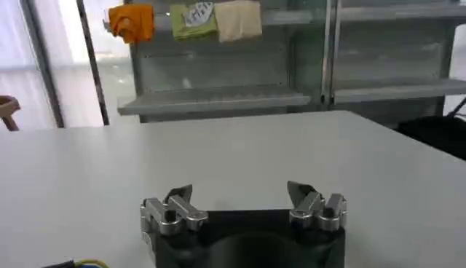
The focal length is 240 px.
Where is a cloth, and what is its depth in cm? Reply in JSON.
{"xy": [132, 16], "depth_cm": 98.8}
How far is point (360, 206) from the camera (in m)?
0.247
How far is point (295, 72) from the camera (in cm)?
139.6
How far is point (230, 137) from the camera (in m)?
0.471
